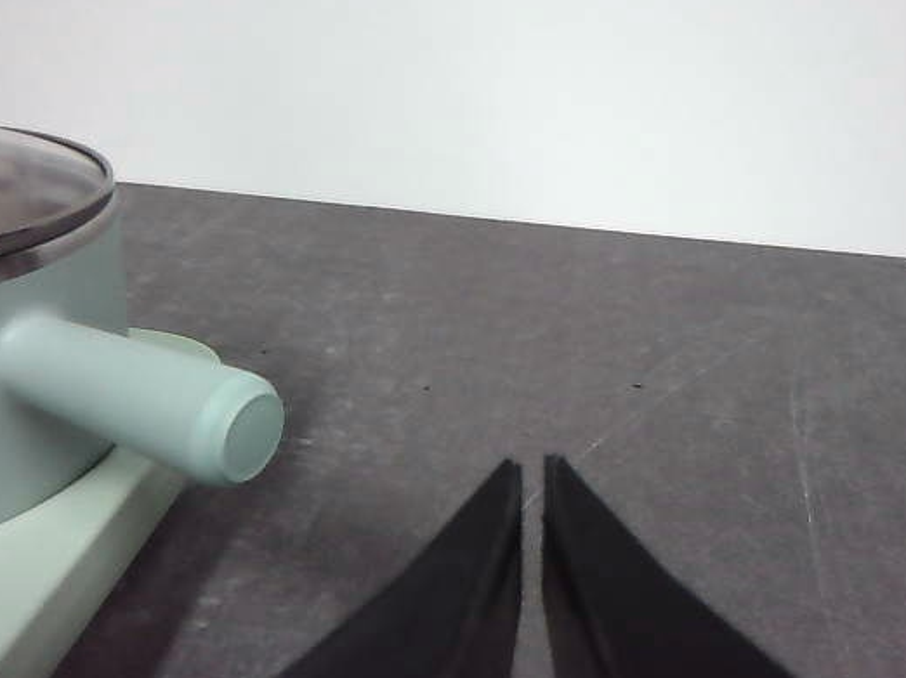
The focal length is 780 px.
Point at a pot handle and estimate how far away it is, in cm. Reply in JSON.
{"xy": [136, 394], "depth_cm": 20.9}
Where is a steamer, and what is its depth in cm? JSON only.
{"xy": [21, 352], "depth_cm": 22.4}
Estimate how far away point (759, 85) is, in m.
0.678
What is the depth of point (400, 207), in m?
0.737
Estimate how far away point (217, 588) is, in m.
0.299
